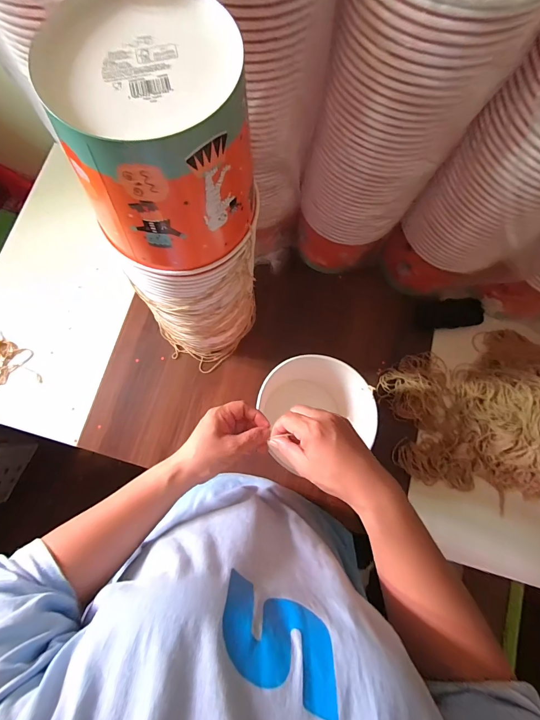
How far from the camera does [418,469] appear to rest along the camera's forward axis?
1.867ft

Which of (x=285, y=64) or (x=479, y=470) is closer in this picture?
(x=285, y=64)

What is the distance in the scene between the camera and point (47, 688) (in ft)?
0.588

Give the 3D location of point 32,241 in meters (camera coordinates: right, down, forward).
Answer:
(-0.469, -0.234, 0.602)

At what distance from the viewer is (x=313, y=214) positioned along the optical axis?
1.608ft

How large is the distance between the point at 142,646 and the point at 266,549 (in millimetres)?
139

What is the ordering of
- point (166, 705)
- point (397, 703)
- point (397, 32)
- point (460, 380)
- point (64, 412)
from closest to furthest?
point (166, 705), point (397, 703), point (397, 32), point (64, 412), point (460, 380)

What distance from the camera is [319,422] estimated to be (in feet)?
1.120

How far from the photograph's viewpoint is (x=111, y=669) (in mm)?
182

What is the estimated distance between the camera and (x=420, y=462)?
0.569 meters

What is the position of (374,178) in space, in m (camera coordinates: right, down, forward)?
(0.116, -0.207, 0.380)

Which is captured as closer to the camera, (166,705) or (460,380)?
(166,705)

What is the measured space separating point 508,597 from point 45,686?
954 millimetres

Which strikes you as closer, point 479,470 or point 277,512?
point 277,512

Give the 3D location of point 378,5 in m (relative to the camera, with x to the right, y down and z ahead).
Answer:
(0.079, -0.262, 0.244)

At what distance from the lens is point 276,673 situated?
0.656ft

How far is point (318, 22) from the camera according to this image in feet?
0.871

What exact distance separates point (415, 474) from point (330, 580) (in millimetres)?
338

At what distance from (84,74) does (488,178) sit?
1.261ft

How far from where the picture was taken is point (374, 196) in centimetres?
40.7

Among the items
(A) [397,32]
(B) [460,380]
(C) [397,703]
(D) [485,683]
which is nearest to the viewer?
(C) [397,703]

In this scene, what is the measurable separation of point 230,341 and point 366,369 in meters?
0.252

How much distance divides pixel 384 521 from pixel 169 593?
0.199m
